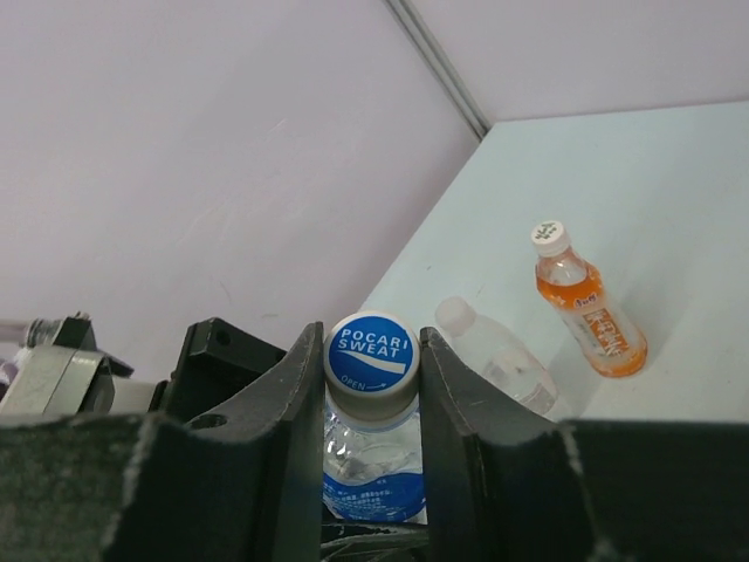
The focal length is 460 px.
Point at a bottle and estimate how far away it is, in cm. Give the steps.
Pixel: (612, 344)
Edge pixels: (562, 316), (603, 287)
Span in the image = √((603 - 562)² + (316 - 287)²) = 50 px
Real span ≈ 4.7 cm
Distance from the camera = focal length · real span / span in the image = 460 · 4.7 / 50 = 43.2 cm
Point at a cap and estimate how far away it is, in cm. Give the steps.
Pixel: (550, 237)
Edge pixels: (542, 223), (558, 254)
Span in the image = √((558 - 542)² + (254 - 223)²) = 35 px
Real span ≈ 3.1 cm
Distance from the camera = focal length · real span / span in the image = 460 · 3.1 / 35 = 40.7 cm
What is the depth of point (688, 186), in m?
0.588
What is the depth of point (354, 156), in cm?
89.1
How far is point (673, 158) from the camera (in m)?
0.631
